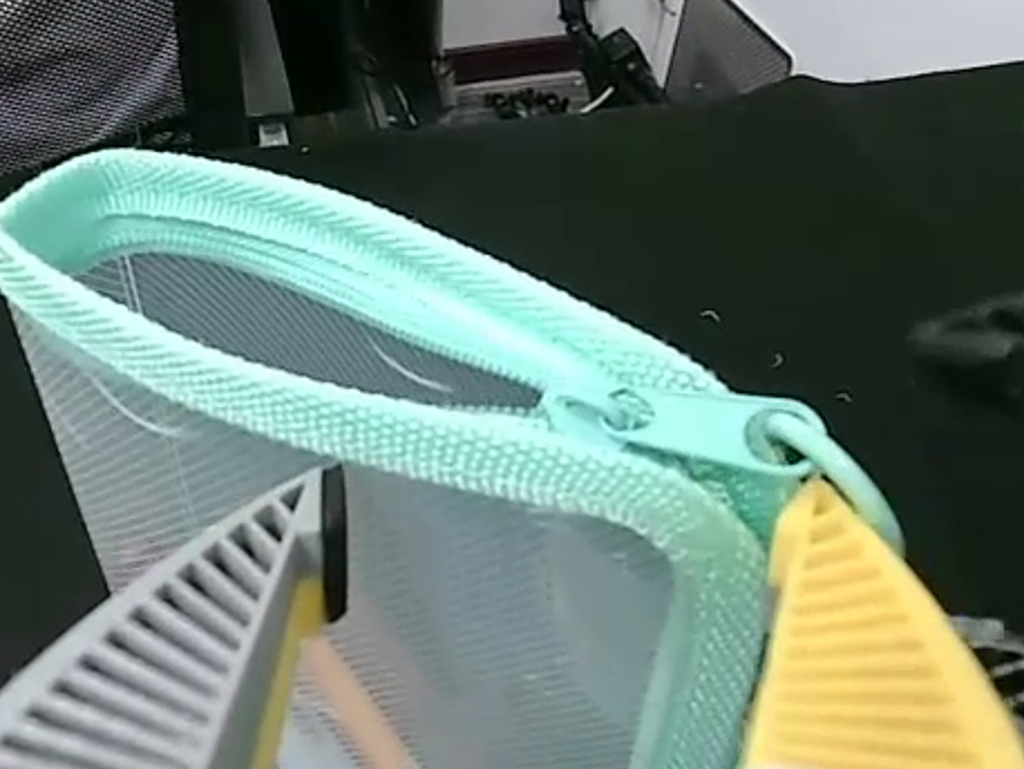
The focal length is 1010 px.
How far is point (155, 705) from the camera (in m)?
0.087
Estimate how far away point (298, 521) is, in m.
0.112
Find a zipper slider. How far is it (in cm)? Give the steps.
Pixel: (714, 428)
Edge pixels: (544, 398), (774, 436)
Size in the image = sqrt((774 - 544)^2 + (436 - 398)^2) = 233 px
True size ≈ 2.6 cm
Depth = focal length * true size / size in the image = 1010 * 2.6 / 233 = 11.3 cm
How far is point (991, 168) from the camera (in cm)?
47.8
